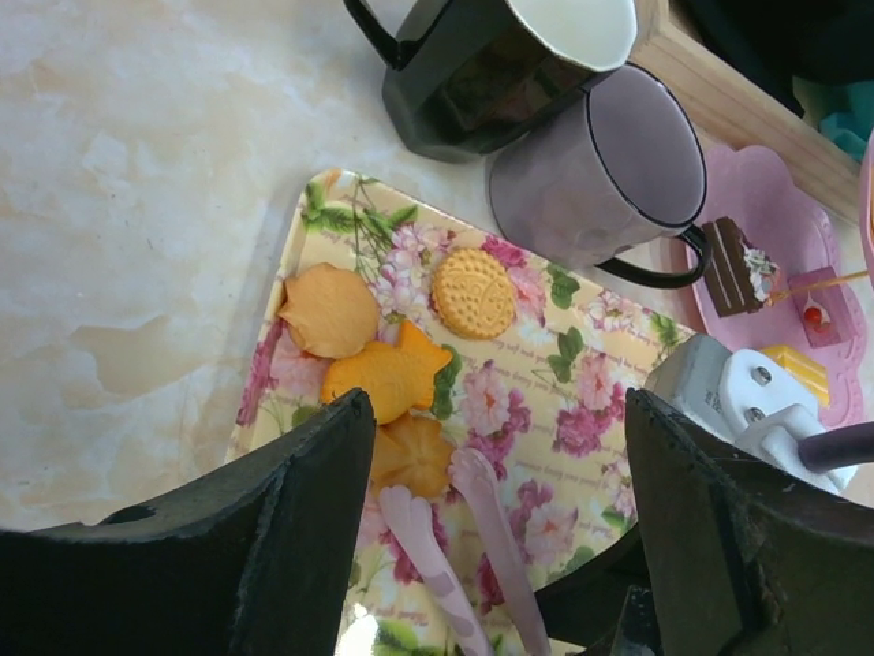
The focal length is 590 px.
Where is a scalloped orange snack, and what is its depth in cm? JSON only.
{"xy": [414, 450], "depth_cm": 25.2}
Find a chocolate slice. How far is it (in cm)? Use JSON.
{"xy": [740, 276], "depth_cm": 41.7}
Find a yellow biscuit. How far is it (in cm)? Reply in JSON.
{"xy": [474, 301], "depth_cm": 29.6}
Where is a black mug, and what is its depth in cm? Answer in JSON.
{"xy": [495, 62], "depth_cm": 24.0}
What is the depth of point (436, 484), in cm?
25.8
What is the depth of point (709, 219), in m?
0.458
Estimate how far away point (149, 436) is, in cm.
21.4
